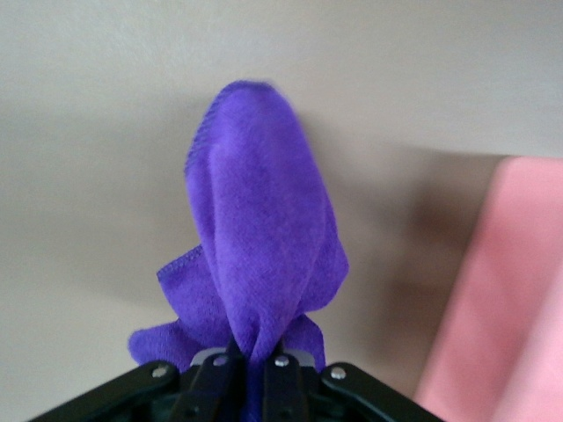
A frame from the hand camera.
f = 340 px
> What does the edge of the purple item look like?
Stitched along the edge
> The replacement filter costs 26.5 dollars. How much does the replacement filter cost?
26.5 dollars
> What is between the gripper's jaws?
A purple cloth
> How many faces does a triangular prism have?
Five
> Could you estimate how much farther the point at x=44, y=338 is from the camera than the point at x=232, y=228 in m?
0.174
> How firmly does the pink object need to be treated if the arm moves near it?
Avoid bumping into it
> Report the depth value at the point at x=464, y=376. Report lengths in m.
0.248
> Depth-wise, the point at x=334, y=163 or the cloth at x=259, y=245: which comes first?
cloth at x=259, y=245
